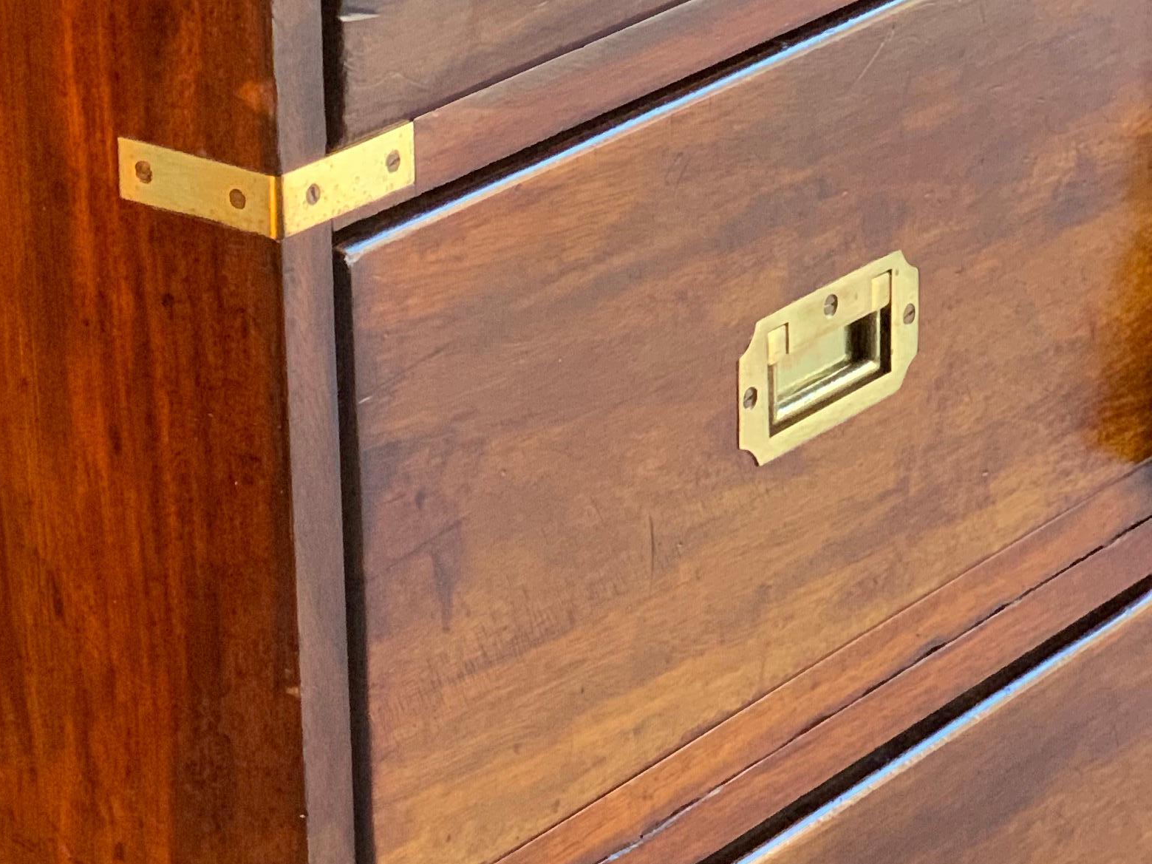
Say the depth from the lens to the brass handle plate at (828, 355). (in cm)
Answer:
approx. 195.1 cm
